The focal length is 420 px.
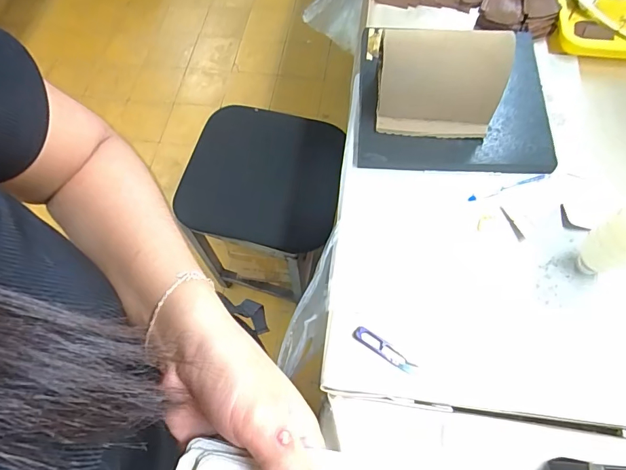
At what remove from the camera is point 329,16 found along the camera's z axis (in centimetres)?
117.3

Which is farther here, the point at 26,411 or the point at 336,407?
the point at 336,407

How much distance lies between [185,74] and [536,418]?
1.767 m

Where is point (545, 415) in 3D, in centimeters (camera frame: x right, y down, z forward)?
(28.8, 22.4, 52.6)

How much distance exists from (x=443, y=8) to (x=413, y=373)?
699mm

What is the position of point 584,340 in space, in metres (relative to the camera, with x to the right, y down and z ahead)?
(0.358, 0.139, 0.560)

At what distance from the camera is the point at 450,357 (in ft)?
1.824

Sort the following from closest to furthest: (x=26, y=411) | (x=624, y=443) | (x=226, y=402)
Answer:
(x=26, y=411)
(x=226, y=402)
(x=624, y=443)

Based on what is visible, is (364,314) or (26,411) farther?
(364,314)

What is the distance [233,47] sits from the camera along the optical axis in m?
1.800

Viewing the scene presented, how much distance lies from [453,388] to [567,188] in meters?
0.357

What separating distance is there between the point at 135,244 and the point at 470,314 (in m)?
0.462

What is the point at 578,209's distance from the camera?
2.063 feet

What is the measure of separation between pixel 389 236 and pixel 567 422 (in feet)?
1.063

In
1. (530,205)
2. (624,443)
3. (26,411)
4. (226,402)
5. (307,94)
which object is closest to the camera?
(26,411)

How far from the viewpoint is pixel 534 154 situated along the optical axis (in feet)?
2.194

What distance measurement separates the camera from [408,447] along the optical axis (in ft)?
1.695

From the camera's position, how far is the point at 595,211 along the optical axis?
2.035 ft

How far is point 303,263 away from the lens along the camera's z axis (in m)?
1.072

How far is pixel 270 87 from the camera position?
1690mm

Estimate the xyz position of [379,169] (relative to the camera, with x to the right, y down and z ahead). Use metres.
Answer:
(0.107, -0.105, 0.678)

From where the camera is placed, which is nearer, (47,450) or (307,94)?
(47,450)

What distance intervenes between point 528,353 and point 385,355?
0.620 ft
